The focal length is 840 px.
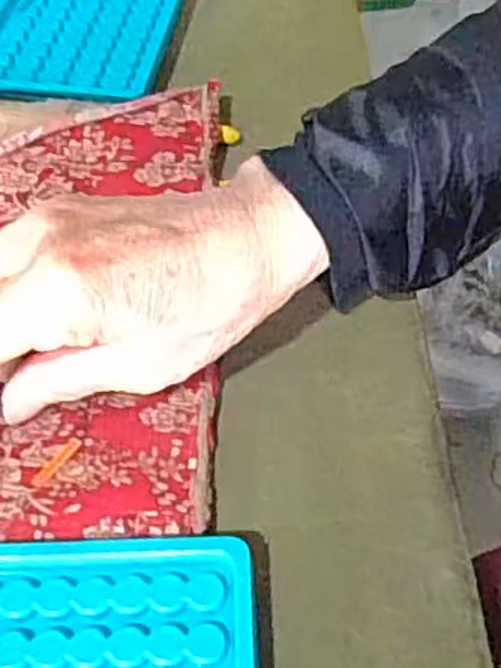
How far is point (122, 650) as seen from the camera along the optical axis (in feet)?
0.803

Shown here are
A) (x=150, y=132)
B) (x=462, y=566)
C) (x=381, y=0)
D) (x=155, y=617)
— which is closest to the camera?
(x=155, y=617)

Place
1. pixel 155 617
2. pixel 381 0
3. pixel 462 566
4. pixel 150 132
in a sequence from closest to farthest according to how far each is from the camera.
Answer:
pixel 155 617 < pixel 462 566 < pixel 150 132 < pixel 381 0

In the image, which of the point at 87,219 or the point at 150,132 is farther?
the point at 150,132

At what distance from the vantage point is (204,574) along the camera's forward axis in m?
0.259

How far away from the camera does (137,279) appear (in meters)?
0.260

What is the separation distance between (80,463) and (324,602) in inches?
3.76

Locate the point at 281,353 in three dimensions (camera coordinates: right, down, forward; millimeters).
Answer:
(12, 8, 331)

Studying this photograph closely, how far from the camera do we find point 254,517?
287mm

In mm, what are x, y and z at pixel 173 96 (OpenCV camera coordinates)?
(-37, -112, 399)

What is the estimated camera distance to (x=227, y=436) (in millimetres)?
307

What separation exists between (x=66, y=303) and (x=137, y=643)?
0.340 ft

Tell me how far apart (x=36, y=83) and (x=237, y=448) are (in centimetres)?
21.7

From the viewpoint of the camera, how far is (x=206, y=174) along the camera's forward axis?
373 millimetres

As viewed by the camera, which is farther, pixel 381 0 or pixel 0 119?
pixel 381 0

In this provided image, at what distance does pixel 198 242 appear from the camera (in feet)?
0.881

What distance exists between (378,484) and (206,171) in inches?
6.40

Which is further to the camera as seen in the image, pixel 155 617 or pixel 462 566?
pixel 462 566

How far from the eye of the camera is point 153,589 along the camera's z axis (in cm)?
25.6

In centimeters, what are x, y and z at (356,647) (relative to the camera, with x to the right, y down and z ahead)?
(3.3, 9.8, 26.0)

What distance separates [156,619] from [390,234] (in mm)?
151

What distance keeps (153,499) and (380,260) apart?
4.54 inches

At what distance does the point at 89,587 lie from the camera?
25.6cm
